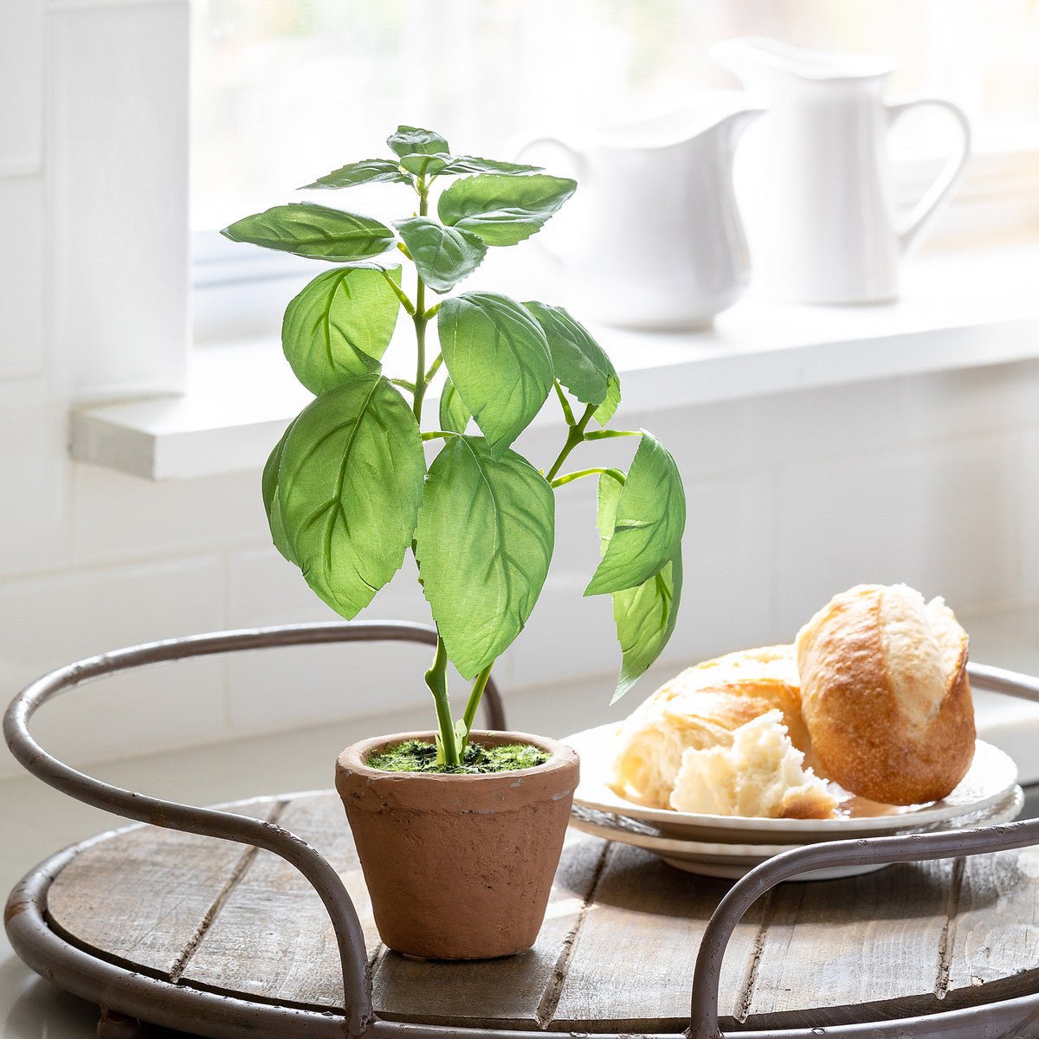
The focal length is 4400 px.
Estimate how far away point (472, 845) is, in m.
1.770
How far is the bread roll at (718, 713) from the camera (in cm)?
190.4
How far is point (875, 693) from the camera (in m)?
1.875
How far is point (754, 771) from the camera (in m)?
1.862
